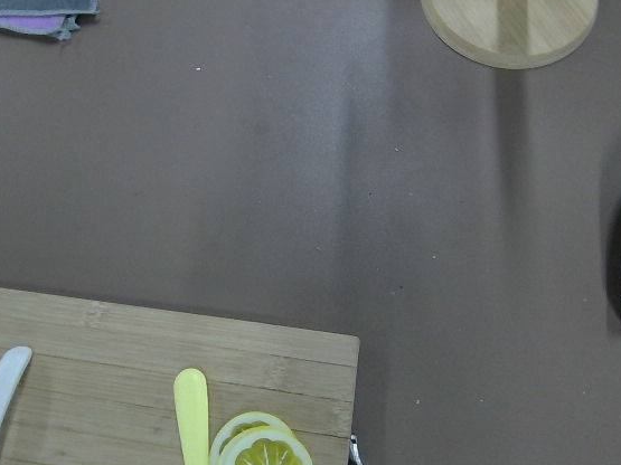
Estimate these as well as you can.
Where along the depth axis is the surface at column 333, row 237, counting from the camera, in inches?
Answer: 15.4
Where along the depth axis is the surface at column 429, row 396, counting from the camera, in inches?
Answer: 14.0
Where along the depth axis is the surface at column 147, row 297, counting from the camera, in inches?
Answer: 15.0
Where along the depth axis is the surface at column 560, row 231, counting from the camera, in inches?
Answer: 15.3
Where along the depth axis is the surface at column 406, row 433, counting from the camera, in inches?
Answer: 13.8
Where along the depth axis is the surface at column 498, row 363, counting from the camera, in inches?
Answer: 14.3
